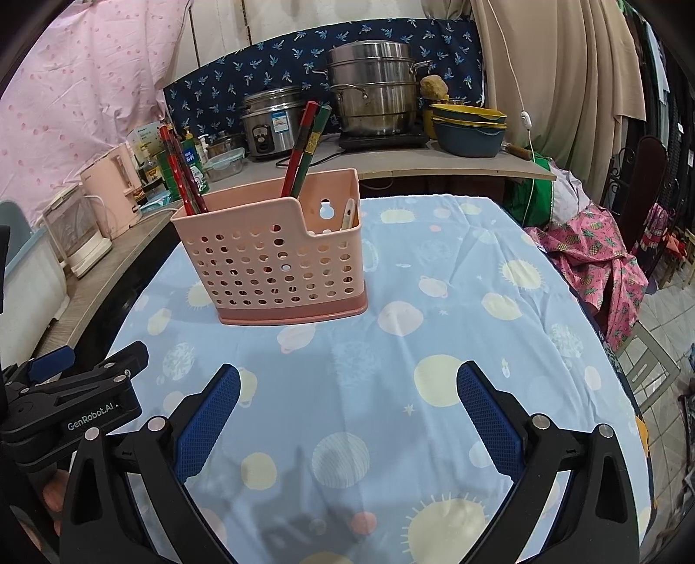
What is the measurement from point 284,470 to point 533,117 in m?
1.35

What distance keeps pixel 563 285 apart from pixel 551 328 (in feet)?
0.31

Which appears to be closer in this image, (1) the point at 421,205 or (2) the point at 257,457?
(2) the point at 257,457

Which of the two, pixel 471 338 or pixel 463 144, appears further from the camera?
pixel 463 144

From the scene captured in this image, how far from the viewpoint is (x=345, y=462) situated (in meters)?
0.18

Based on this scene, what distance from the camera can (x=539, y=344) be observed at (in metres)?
0.23

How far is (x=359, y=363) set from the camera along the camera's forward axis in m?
0.25

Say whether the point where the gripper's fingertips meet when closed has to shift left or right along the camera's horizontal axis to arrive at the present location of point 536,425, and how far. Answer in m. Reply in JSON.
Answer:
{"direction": "right", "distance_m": 0.057}

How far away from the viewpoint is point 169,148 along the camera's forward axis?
0.21 m

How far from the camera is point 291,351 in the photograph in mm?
269

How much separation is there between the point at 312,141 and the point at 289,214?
64mm

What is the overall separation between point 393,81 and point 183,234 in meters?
0.73

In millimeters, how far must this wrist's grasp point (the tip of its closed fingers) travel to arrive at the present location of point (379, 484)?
119

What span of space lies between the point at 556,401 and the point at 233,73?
1405 millimetres

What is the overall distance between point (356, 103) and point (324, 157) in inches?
7.85

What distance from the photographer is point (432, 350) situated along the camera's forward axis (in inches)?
9.74

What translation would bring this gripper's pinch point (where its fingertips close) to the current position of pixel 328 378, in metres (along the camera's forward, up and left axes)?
(0.112, -0.044, 0.020)

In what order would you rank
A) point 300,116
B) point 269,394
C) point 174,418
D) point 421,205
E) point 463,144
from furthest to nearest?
point 300,116 > point 463,144 > point 421,205 > point 269,394 > point 174,418

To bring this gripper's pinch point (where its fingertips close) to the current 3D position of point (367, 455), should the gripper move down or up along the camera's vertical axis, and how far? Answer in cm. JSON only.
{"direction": "down", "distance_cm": 9.3}

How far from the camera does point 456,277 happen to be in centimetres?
32.3

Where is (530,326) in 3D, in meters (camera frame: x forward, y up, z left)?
(0.249, -0.039, -0.201)

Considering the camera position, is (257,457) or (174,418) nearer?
(174,418)

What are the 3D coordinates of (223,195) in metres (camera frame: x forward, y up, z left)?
(0.259, 0.106, 0.139)

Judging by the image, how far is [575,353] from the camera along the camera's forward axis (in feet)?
0.69

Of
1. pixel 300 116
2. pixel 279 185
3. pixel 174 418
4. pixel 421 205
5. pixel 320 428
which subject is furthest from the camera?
pixel 300 116

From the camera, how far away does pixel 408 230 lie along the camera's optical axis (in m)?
0.42

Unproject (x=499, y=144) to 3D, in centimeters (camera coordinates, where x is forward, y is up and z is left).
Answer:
(61.8, 43.6, -44.4)
